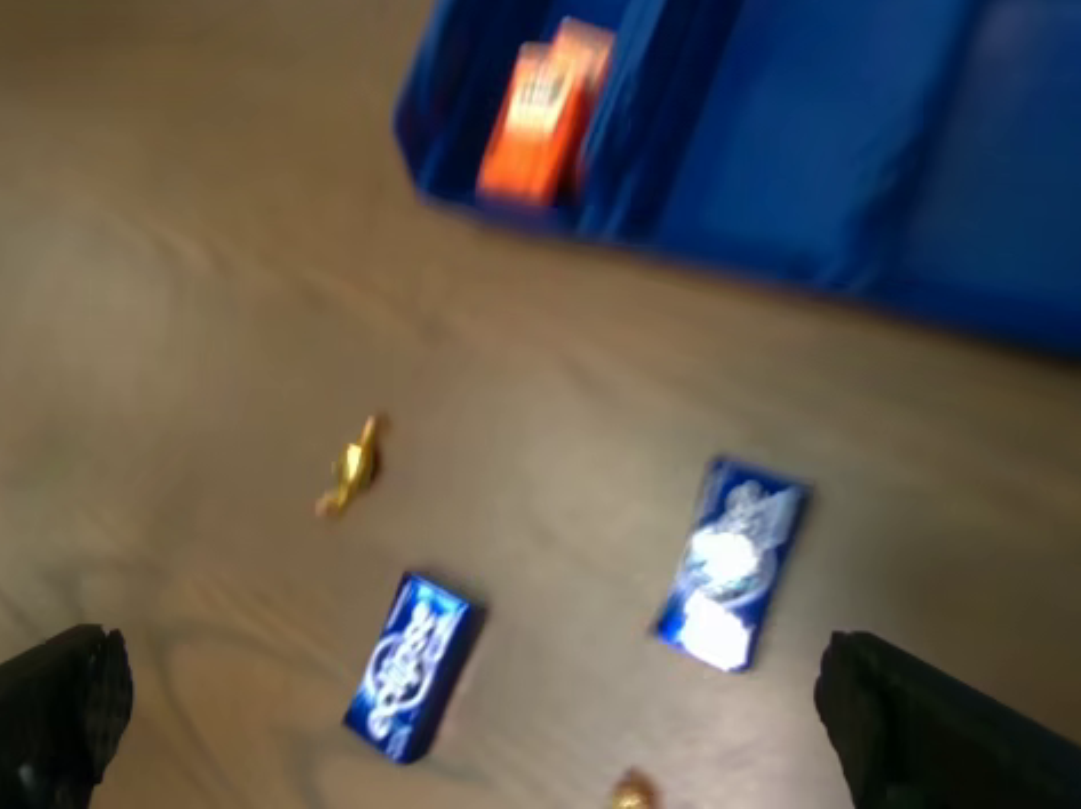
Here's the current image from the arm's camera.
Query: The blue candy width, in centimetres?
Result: about 3.6 centimetres
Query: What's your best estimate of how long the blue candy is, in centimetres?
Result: about 7.6 centimetres
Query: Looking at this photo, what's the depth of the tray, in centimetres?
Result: about 31.0 centimetres
